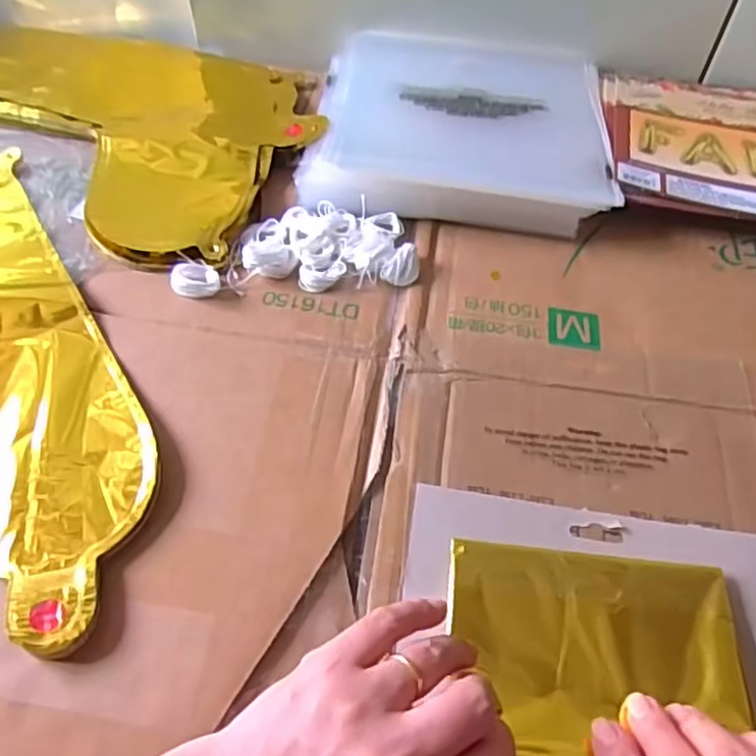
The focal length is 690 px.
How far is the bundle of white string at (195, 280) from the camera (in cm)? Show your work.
Endpoints: (169, 279), (220, 279)
True size ≈ 3.4 cm
Size in pixels = 220 - 169 = 51 px
Depth = focal length × true size / size in pixels = 690 × 3.4 / 51 = 46.0 cm
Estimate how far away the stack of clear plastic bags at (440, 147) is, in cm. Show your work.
Endpoints: (301, 161), (624, 200)
True size ≈ 25.9 cm
Size in pixels = √((624 - 301)² + (200 - 161)²) = 325 px
Depth = focal length × true size / size in pixels = 690 × 25.9 / 325 = 55.0 cm
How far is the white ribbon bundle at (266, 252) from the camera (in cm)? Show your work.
Endpoints: (270, 218), (270, 279)
True size ≈ 4.1 cm
Size in pixels = 279 - 218 = 61 px
Depth = focal length × true size / size in pixels = 690 × 4.1 / 61 = 46.4 cm
